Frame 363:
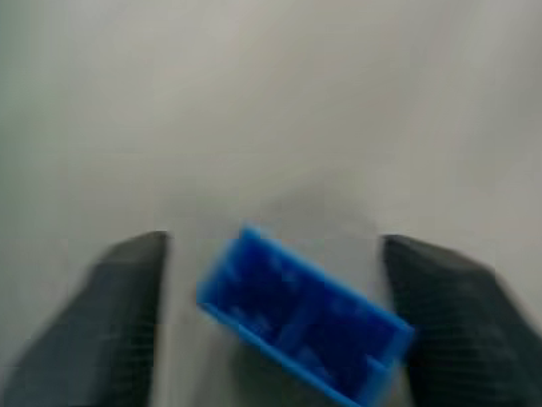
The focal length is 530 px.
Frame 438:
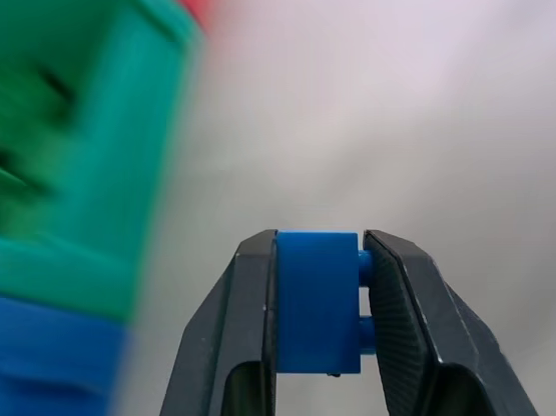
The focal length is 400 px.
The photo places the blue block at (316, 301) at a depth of 0.087 metres.
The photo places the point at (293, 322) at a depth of 0.086 metres.
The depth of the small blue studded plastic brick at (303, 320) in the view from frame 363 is 0.094 metres.
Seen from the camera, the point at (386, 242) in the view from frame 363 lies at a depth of 0.105 metres.
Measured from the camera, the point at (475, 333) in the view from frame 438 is 0.060 metres away.
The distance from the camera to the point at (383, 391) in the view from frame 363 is 0.096 metres.
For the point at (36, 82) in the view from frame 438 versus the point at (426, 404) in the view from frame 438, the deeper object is the point at (36, 82) in the view from frame 438.
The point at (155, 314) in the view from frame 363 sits 0.085 metres from the camera.
